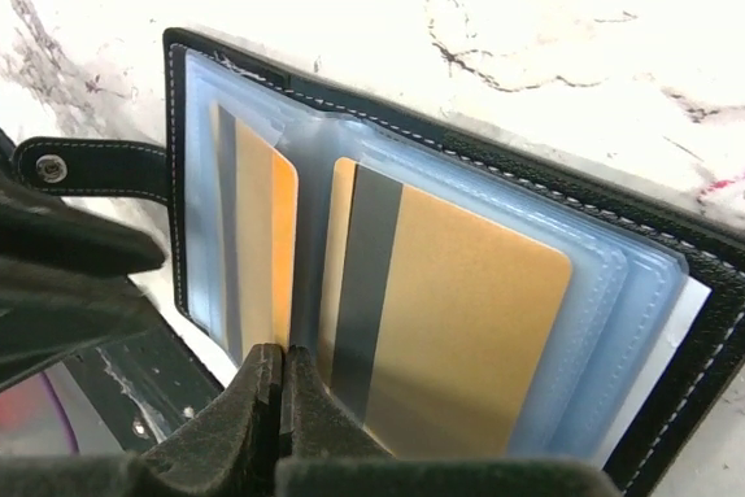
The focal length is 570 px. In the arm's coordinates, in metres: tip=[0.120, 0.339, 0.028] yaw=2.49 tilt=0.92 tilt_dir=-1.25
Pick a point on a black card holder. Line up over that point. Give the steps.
Black card holder: at (113, 169)
Spot straight below the gripper: (332, 336)
Gap right in the image: about -0.079 m
Gap up in the image: about 0.039 m
Image right, in the arm's axes = (cos(yaw), sin(yaw)) = (cos(2.49), sin(2.49)) = (-0.795, 0.606)
Image up, in the arm's axes = (-sin(yaw), cos(yaw)) = (-0.606, -0.795)
Move = gap right * image right + gap up * image up = -0.079 * (-0.795, 0.606) + 0.039 * (-0.606, -0.795) = (0.039, -0.079) m
Goal = tip + move = (0.120, 0.339) + (0.039, -0.079) = (0.159, 0.260) m
Distance to move = sqrt(0.039^2 + (-0.079)^2) = 0.088 m
Already lined up (within 0.02 m)? 0.088 >= 0.02, so no
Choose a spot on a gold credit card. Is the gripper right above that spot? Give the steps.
Gold credit card: at (441, 286)
Spot straight below the gripper: (332, 336)
Gap right in the image: about 0.042 m
Gap up in the image: about 0.032 m
Image right, in the arm's axes = (cos(yaw), sin(yaw)) = (cos(2.49), sin(2.49)) = (-0.795, 0.606)
Image up, in the arm's axes = (-sin(yaw), cos(yaw)) = (-0.606, -0.795)
Move = gap right * image right + gap up * image up = 0.042 * (-0.795, 0.606) + 0.032 * (-0.606, -0.795) = (-0.053, 0.000) m
Goal = tip + move = (0.120, 0.339) + (-0.053, 0.000) = (0.067, 0.339) m
Distance to move = sqrt((-0.053)^2 + 0.000^2) = 0.053 m
Lined up (within 0.02 m)? 0.053 >= 0.02, so no
